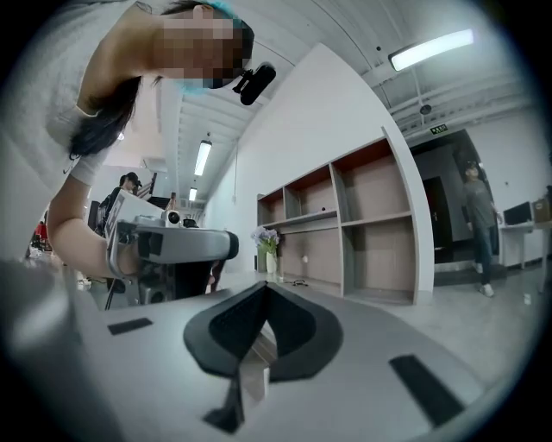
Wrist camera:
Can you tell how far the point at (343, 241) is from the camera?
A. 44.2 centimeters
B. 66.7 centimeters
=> A. 44.2 centimeters
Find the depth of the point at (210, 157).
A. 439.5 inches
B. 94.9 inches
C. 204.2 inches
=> B. 94.9 inches
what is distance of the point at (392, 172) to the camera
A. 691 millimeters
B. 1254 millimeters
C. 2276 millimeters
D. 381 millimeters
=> D. 381 millimeters
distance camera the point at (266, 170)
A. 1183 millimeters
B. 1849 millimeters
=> A. 1183 millimeters
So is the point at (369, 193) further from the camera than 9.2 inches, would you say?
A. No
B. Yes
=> B. Yes
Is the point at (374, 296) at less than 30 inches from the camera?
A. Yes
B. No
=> A. Yes
